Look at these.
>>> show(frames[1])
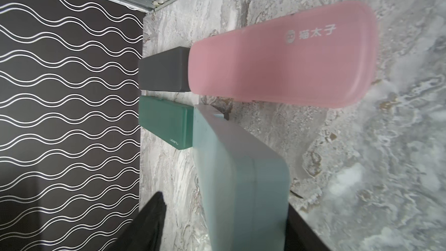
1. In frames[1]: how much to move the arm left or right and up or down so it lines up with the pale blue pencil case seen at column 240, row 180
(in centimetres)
Right 0.8 cm; up 3.6 cm.
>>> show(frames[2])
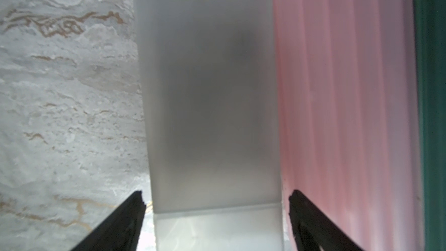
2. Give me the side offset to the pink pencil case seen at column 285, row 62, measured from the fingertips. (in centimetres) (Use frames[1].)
Right 5.9 cm.
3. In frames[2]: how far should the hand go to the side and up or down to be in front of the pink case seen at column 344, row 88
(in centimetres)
Right 8.2 cm; up 4.8 cm.
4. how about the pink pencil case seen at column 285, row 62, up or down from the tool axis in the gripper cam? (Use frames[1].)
Up.
